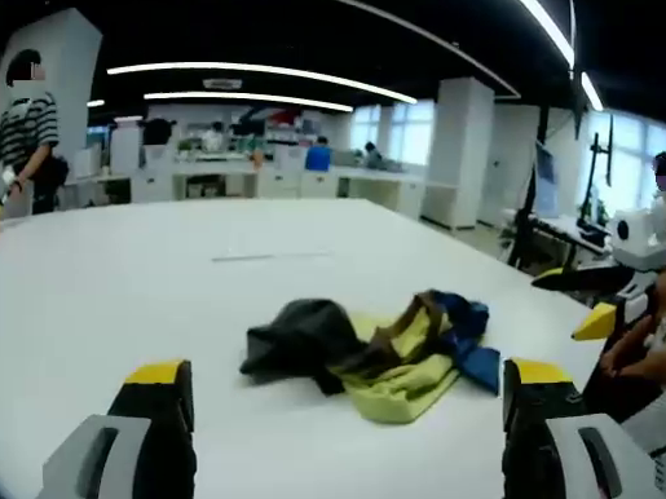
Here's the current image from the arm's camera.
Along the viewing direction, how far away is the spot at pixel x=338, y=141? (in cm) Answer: Estimated at 565.3 cm.
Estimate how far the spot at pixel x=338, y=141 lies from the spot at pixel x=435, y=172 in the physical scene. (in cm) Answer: The distance is about 236.9 cm.
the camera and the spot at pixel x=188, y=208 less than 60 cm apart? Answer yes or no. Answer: No.
